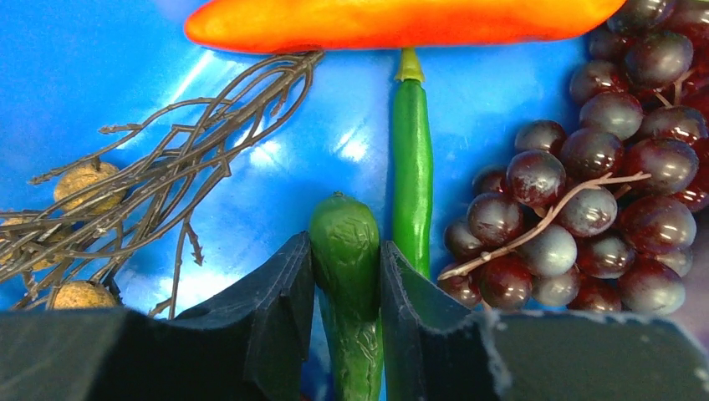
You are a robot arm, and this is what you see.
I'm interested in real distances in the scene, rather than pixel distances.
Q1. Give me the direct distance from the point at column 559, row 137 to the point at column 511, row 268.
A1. I'd say 5.5 cm.

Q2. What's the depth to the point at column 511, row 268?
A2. Approximately 13.7 cm.

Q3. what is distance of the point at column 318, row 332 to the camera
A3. It's about 16.5 cm away.

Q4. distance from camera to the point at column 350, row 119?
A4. Approximately 15.0 cm.

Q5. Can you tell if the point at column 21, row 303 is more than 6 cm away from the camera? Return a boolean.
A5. true

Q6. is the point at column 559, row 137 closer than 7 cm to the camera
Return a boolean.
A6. false

